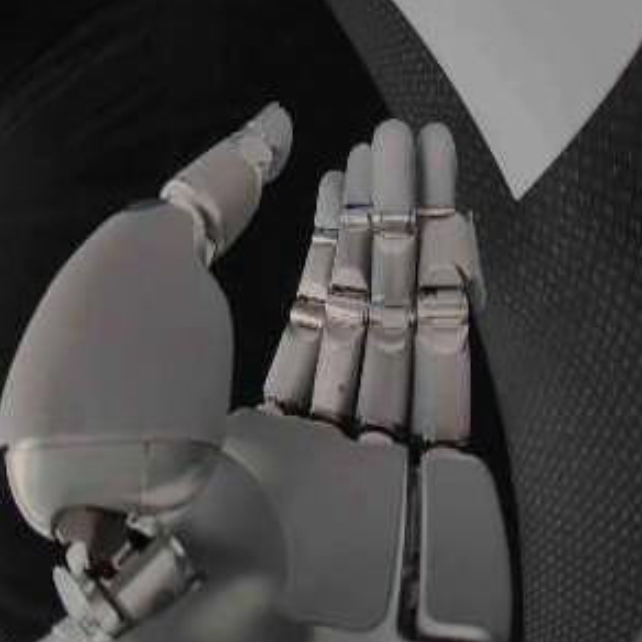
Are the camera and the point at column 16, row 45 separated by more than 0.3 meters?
yes

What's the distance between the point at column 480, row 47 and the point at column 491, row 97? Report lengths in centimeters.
I'd say 2.8 centimeters.

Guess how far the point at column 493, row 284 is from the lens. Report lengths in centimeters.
Its depth is about 25.2 centimeters.

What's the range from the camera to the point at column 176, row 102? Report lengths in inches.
29.1 inches or so.

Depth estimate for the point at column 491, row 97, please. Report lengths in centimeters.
16.9 centimeters.

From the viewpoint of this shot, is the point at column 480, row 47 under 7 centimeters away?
no

